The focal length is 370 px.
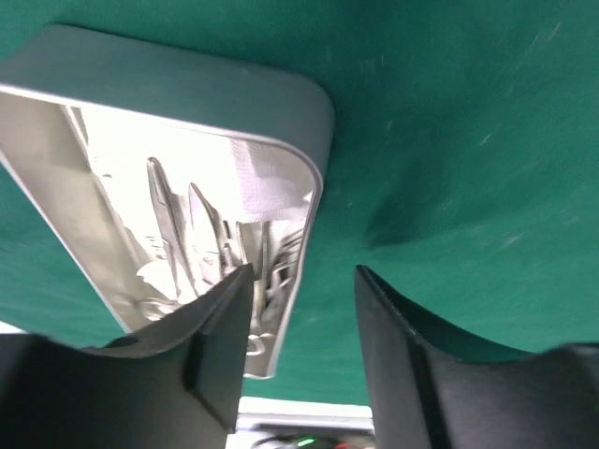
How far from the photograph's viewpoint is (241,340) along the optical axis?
0.125 metres

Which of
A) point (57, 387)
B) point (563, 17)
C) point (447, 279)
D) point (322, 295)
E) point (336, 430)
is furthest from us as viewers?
point (336, 430)

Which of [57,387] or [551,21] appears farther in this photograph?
[551,21]

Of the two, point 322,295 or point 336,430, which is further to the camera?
point 336,430

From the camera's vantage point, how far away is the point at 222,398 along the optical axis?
0.097 m

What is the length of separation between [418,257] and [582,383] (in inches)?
4.93

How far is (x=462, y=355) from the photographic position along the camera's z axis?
0.062 meters

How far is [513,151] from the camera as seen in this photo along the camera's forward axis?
107mm

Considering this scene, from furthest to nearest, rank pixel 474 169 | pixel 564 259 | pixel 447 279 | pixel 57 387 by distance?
pixel 447 279 > pixel 564 259 > pixel 474 169 > pixel 57 387

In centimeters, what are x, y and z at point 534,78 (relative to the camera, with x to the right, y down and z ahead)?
(5.6, -3.8, 9.0)

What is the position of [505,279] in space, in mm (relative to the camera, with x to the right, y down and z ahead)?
(85, 21, 156)

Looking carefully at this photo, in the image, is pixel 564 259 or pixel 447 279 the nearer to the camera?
pixel 564 259

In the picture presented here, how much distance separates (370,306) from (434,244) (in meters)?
0.046

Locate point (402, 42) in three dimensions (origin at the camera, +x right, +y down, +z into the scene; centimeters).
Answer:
(2.3, -4.6, 8.9)

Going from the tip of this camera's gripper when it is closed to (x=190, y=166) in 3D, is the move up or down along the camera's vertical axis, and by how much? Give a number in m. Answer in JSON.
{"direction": "up", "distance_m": 0.039}

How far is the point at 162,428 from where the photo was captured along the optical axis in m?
0.064

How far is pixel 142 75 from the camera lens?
92 mm

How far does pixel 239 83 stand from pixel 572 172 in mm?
101

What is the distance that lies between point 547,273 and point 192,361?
143 mm

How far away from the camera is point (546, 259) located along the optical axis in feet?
0.466

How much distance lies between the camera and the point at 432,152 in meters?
0.113

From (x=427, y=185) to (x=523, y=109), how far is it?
1.42 inches

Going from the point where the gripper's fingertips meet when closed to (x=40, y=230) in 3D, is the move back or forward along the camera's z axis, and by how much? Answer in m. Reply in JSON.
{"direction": "forward", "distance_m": 0.045}

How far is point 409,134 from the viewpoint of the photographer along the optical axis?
109 millimetres

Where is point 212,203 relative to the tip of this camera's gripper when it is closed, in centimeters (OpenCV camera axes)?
(-3.3, -2.8, -1.4)

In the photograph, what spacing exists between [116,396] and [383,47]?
91mm

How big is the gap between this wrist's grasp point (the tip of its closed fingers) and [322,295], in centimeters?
5.0
